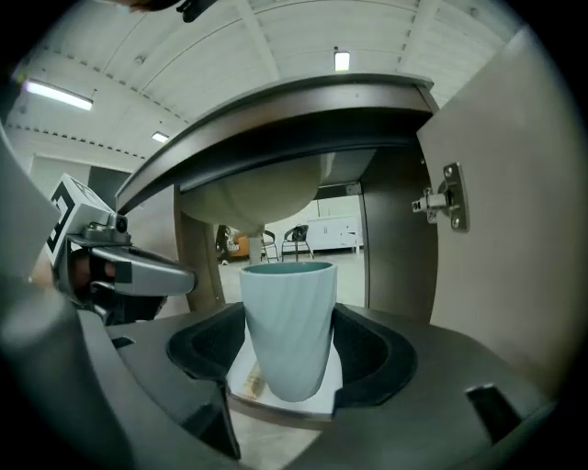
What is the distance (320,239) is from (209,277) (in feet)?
7.595

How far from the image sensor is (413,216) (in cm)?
17.9

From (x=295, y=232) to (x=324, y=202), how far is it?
1.156 metres

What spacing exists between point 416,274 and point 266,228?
312.1cm

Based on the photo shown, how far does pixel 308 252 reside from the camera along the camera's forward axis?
329.1 centimetres

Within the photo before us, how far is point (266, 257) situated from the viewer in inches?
119.17

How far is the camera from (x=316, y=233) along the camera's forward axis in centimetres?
273.4

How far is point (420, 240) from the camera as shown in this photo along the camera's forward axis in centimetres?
16.8

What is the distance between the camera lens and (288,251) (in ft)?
10.965

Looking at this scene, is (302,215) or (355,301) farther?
(302,215)

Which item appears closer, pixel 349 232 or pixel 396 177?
pixel 396 177

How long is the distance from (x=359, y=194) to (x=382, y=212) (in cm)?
21.2

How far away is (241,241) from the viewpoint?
297.3cm

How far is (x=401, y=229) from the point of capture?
0.738ft

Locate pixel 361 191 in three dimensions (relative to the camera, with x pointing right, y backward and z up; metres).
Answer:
(0.256, -0.476, 0.167)

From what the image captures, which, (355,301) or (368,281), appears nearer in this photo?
(368,281)

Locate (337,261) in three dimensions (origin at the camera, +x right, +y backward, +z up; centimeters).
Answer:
(76.1, -228.0, -42.5)
